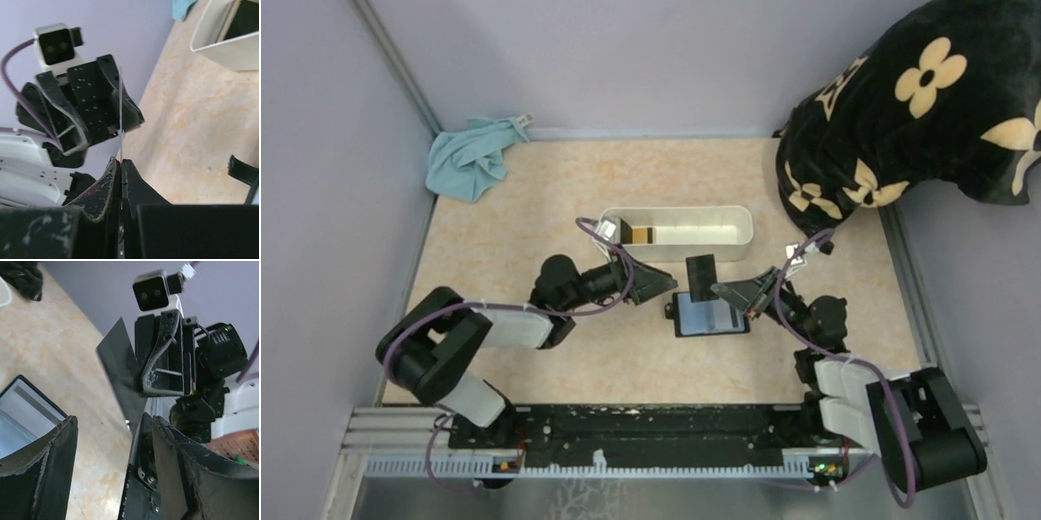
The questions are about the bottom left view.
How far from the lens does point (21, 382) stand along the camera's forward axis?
0.317 metres

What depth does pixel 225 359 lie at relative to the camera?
332mm

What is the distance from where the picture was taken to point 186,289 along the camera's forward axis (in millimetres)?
630

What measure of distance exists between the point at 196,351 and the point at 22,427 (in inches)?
10.30

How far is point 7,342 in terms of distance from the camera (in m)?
0.347

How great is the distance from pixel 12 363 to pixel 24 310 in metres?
0.144

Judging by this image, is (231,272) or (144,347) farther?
(231,272)

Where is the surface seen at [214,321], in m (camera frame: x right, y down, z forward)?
(0.239, -0.195, 0.669)

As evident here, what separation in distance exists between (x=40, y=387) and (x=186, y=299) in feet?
1.574

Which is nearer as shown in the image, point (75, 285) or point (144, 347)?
point (144, 347)

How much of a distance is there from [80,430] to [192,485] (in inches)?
13.08

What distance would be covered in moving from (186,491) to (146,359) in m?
0.172

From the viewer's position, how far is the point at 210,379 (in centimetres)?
36.9

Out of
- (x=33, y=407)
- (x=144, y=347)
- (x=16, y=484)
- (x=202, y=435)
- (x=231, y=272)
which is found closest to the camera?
(x=16, y=484)

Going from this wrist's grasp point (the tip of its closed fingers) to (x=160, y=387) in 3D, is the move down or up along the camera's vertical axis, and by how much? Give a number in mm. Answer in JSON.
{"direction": "up", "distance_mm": 23}

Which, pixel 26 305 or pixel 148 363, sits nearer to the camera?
pixel 148 363

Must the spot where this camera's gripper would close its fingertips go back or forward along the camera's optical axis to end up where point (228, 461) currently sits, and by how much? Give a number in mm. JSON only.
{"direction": "back", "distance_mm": 62}

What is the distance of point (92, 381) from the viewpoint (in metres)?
0.490

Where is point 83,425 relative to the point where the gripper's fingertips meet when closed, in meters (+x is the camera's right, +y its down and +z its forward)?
(-0.068, 0.041, 0.246)

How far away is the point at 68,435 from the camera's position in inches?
4.34

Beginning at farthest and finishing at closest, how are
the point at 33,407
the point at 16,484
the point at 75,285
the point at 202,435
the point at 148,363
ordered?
1. the point at 75,285
2. the point at 202,435
3. the point at 33,407
4. the point at 148,363
5. the point at 16,484

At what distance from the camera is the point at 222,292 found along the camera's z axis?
2.059 feet

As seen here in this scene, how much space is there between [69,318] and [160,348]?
14.72 inches

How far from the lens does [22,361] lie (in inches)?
13.93

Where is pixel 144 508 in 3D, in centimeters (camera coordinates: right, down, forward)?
(2.5, 20.6, 40.8)

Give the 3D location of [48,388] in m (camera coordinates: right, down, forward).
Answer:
(-0.132, -0.003, 0.371)

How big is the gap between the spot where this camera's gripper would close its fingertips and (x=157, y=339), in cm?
14.0
